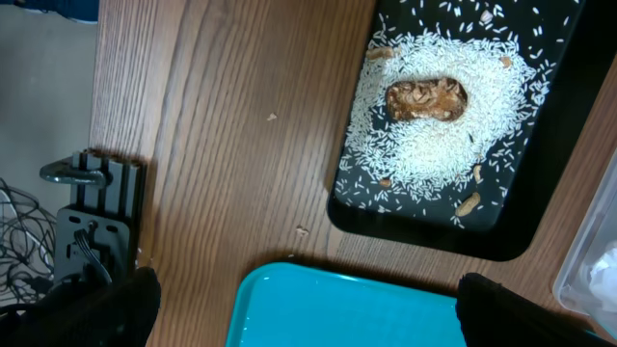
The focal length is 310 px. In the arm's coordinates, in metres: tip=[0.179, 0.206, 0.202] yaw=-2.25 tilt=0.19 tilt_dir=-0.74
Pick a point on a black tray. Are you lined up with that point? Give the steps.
Black tray: at (494, 239)
Going straight down, the gripper lands at: (306, 153)
Error right in the image ≈ 0.185 m
Error up in the image ≈ -0.082 m
Image right, in the arm's axes = (cos(yaw), sin(yaw)) = (cos(-2.25), sin(-2.25)) = (-0.628, -0.778)
Image up, in the arm's axes = (-sin(yaw), cos(yaw)) = (0.778, -0.628)
Move = error right * image right + error up * image up = 0.185 * (-0.628, -0.778) + (-0.082) * (0.778, -0.628) = (-0.180, -0.092) m
New position = tip + move = (0.179, 0.206) + (-0.180, -0.092) = (-0.001, 0.114) m
Distance to move = sqrt((-0.180)^2 + (-0.092)^2) = 0.202 m
Lined up (within 0.02 m)? 0.202 >= 0.02, so no
